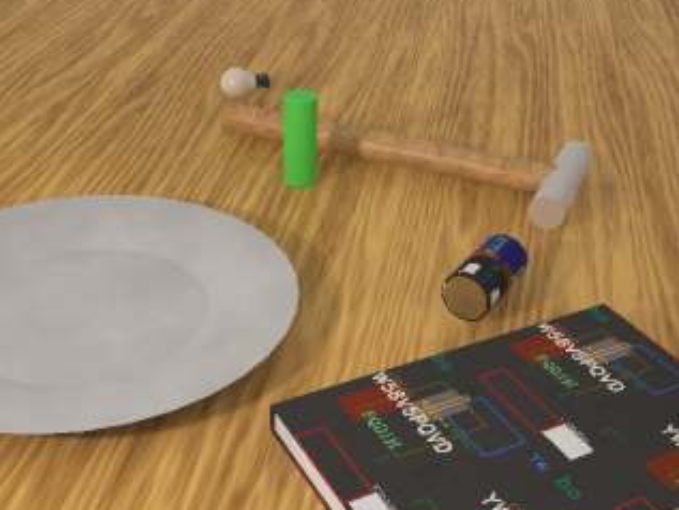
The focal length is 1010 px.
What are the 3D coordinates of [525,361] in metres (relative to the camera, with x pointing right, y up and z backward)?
(0.105, -0.060, -0.567)

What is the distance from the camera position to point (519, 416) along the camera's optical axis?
52.5cm

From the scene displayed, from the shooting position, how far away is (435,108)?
3.072ft

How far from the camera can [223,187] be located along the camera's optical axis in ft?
2.571

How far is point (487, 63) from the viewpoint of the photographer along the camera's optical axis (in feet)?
3.437

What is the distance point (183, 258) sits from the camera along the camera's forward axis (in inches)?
26.73

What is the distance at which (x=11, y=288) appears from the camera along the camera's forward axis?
64.5 centimetres

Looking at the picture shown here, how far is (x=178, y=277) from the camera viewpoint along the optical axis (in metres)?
0.661

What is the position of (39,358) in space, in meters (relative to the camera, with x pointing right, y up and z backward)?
(-0.170, -0.059, -0.582)

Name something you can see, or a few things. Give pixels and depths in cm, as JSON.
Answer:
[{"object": "hammer", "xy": [438, 159], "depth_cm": 79.7}, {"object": "plate", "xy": [71, 313], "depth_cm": 62.2}, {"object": "cylinder", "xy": [300, 138], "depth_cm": 76.3}]

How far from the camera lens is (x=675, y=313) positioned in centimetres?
64.6
